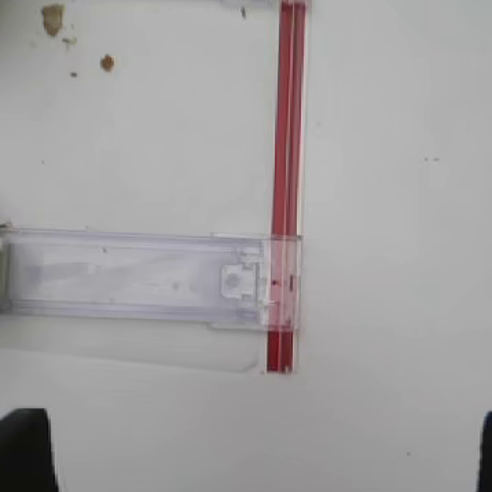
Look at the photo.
(1) Along the line the hand is pointing, how far ahead of the fingertips does the red strip near (x=293, y=17) lie (cm)? Round it. Write numbers in words.
Solution: Nineteen centimetres.
(2) From the end effector's own viewpoint, up or down to point at the red strip near (x=293, y=17)?
Solution: Up.
(3) Is the red strip near (x=293, y=17) rightward of where the gripper currently is?
Solution: Yes.
